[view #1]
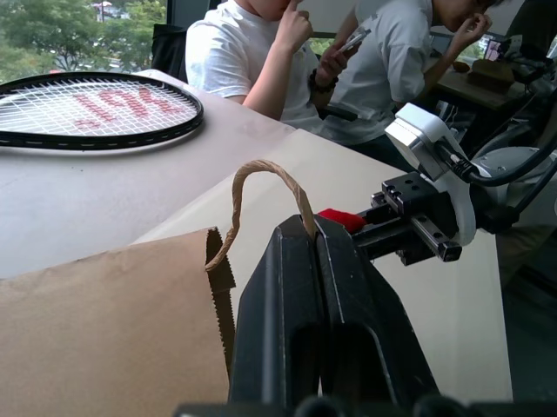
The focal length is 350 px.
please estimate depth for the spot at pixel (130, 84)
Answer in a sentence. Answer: It's 578 mm away.
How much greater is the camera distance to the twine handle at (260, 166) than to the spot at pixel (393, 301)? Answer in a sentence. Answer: It's 34 mm farther away.
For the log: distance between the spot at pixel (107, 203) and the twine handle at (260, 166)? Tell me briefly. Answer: Roughly 307 mm.
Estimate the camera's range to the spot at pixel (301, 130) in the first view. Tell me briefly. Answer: 653 mm, roughly.
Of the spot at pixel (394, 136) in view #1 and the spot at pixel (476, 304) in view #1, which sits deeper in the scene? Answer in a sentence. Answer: The spot at pixel (476, 304) in view #1 is further away.
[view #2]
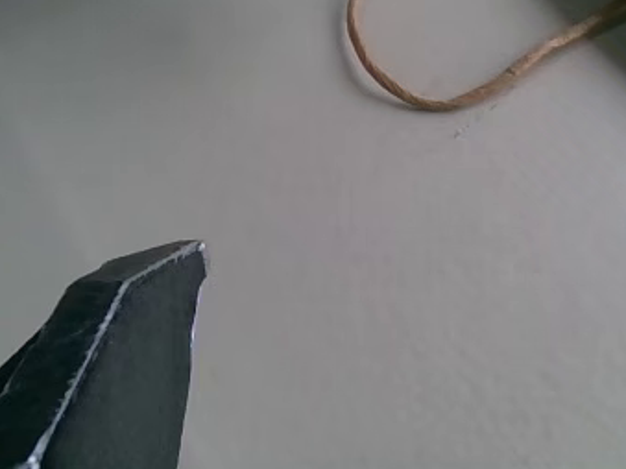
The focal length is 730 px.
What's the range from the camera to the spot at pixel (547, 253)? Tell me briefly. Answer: 203 mm or so.
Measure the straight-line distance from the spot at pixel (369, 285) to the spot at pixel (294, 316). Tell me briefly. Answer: Around 23 mm, point to point.
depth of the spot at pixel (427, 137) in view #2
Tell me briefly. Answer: About 223 mm from the camera.
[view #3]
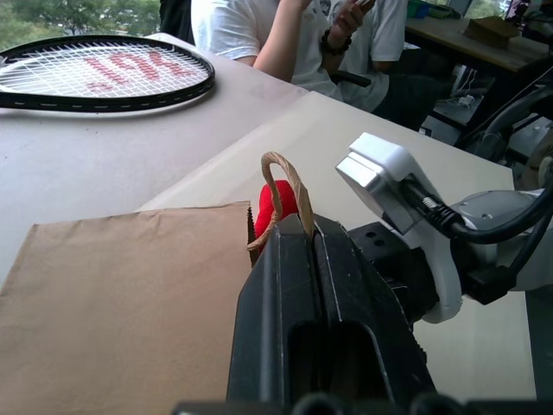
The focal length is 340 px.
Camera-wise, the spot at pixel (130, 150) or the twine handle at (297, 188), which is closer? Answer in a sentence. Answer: It looks like the twine handle at (297, 188) is nearer.
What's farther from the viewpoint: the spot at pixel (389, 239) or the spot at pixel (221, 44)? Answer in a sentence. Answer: The spot at pixel (221, 44) is the farther one.
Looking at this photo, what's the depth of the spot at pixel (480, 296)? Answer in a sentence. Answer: The camera is 166 mm from the spot at pixel (480, 296).
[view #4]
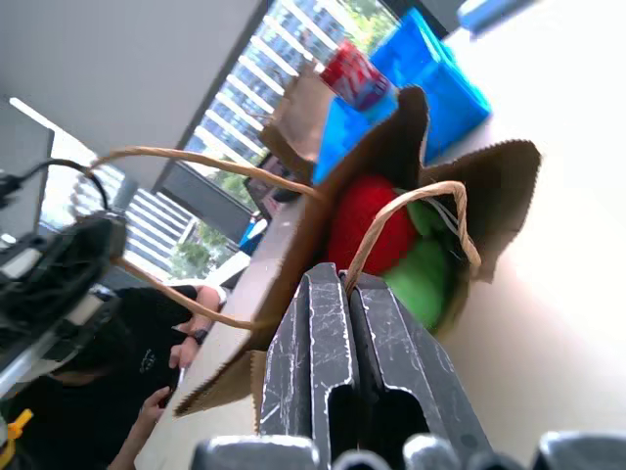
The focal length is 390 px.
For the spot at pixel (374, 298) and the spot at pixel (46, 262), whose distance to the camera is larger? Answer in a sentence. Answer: The spot at pixel (46, 262) is further away.
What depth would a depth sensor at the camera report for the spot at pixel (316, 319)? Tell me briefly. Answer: Roughly 69 mm.
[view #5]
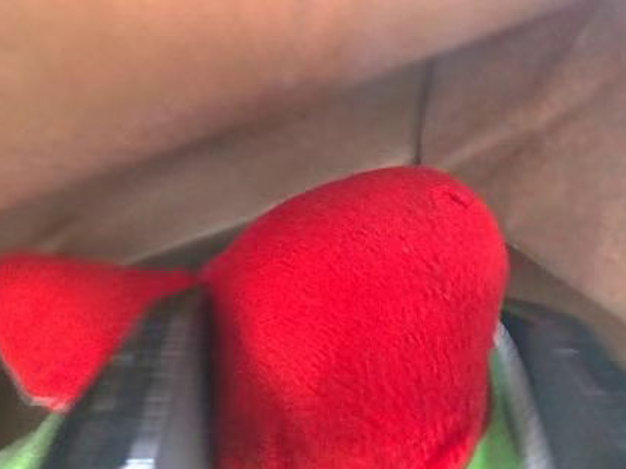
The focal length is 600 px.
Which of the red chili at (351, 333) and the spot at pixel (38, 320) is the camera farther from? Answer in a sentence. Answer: The spot at pixel (38, 320) is the more distant one.
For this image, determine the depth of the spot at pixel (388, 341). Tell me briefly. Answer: Somewhere near 81 mm.
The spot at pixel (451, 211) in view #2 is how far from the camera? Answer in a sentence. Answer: The depth is 212 mm.
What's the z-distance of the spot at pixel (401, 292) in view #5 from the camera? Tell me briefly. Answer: About 84 mm.
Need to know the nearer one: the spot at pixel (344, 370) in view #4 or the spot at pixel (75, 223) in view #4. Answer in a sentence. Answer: That would be the spot at pixel (344, 370) in view #4.
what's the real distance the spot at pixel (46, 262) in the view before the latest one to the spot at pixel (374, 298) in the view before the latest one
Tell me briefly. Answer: Somewhere around 182 mm.
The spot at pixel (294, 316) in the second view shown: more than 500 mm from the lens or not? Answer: No
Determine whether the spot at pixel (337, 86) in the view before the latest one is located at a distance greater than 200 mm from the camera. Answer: Yes
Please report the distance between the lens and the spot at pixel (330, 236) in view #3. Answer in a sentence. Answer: Its depth is about 77 mm.
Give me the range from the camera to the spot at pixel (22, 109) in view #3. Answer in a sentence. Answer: The spot at pixel (22, 109) in view #3 sits about 372 mm away.
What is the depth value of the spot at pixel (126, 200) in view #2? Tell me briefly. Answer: Roughly 223 mm from the viewpoint.
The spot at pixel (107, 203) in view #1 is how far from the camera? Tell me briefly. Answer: Approximately 355 mm.
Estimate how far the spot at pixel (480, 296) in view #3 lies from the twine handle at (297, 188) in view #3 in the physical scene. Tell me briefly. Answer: 122 mm or so.
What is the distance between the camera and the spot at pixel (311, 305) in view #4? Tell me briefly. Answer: Depth: 72 mm.
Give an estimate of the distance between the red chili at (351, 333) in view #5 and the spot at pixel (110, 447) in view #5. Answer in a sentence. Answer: I'd say 34 mm.
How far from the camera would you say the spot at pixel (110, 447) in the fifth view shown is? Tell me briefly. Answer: Depth: 64 mm.
